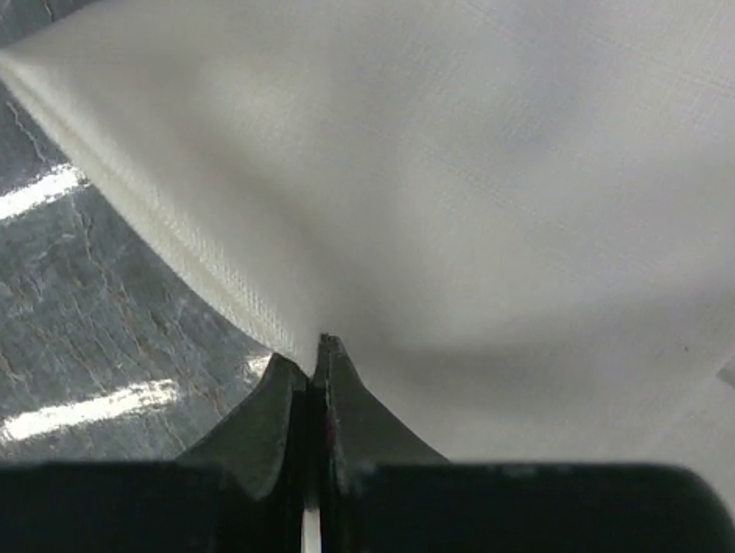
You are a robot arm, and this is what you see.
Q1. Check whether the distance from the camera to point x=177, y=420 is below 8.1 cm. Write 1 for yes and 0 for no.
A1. 0

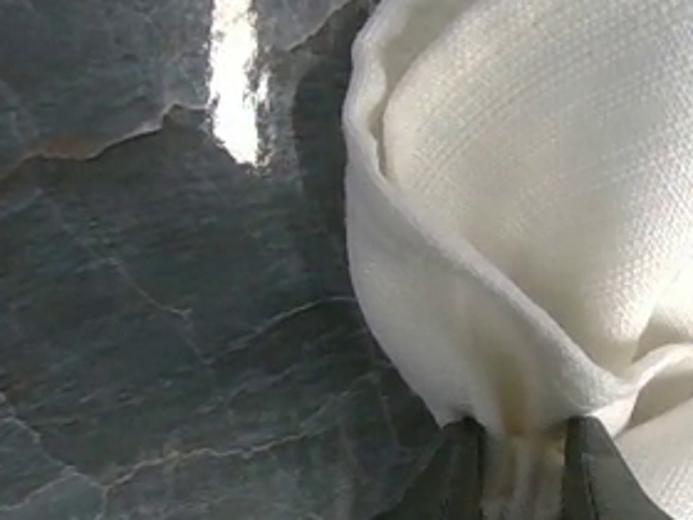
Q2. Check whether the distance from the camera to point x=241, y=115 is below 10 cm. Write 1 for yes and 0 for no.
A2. 0

